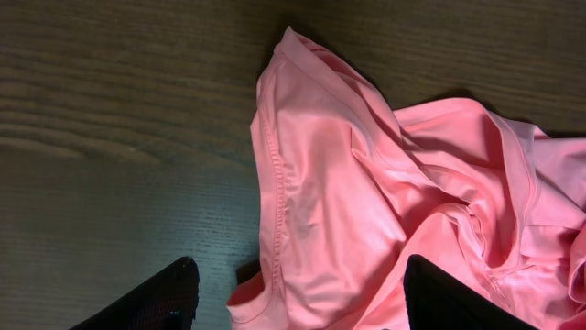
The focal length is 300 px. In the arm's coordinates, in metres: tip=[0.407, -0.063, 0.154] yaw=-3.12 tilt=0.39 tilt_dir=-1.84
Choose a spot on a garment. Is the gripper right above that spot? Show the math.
Garment: at (436, 180)
Where the gripper would land: (272, 191)
Offset right in the image ~ 0.136 m
Offset up in the image ~ 0.010 m
Image right, in the arm's axes = (cos(yaw), sin(yaw)) = (cos(-3.12), sin(-3.12)) = (-1.000, -0.022)
Image up, in the arm's axes = (-sin(yaw), cos(yaw)) = (0.022, -1.000)
Move = offset right * image right + offset up * image up = 0.136 * (-1.000, -0.022) + 0.010 * (0.022, -1.000) = (-0.136, -0.013) m
Goal = tip + move = (0.407, -0.063) + (-0.136, -0.013) = (0.271, -0.076) m
Distance to move = sqrt((-0.136)**2 + (-0.013)**2) = 0.137 m
Lined up (within 0.02 m)? 0.137 >= 0.02, so no
